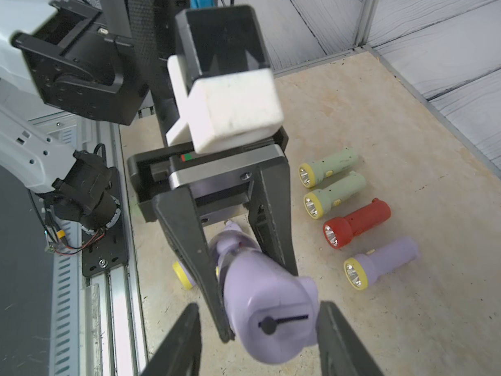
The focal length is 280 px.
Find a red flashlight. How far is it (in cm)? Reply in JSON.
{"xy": [342, 228], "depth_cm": 45.8}
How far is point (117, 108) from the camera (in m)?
0.213
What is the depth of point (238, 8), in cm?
9.8
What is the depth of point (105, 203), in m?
0.470
